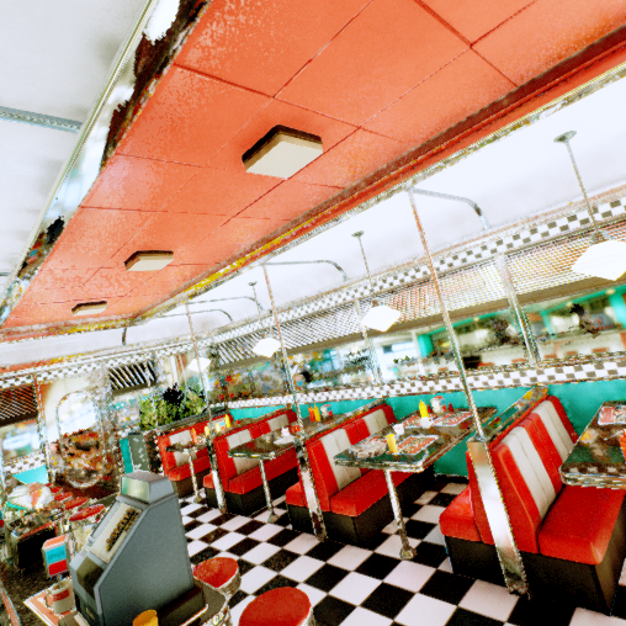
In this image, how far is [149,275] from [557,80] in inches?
154

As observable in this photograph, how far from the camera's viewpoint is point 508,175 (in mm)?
3594

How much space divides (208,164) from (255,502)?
481 cm

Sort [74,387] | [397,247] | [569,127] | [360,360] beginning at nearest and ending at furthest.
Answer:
[569,127], [397,247], [360,360], [74,387]

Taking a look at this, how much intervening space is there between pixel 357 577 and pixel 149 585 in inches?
103

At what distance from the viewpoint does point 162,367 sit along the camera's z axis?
8.56 metres

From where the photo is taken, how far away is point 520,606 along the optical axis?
2873 millimetres

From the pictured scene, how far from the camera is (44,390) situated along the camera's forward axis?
22.7 ft

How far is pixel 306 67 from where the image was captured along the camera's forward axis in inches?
64.8

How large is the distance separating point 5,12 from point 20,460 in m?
7.63

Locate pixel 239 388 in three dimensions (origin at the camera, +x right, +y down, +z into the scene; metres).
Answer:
(-1.52, 1.53, 8.06)

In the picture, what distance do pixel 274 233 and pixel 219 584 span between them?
112 inches

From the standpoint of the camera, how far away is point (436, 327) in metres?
4.96

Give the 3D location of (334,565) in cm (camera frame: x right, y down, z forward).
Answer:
(19, 237, 385)

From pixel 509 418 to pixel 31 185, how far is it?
368 centimetres

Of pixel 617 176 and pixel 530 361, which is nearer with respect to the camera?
pixel 617 176

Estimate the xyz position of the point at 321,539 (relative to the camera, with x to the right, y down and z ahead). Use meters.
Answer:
(0.07, 2.40, 4.34)

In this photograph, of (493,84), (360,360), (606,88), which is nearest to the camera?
(493,84)

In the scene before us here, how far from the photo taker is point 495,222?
4.20 meters

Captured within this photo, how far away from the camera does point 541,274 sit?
4055 mm

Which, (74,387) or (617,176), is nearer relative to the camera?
(617,176)

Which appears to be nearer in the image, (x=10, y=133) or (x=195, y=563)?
(x=10, y=133)

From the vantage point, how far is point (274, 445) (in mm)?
5118
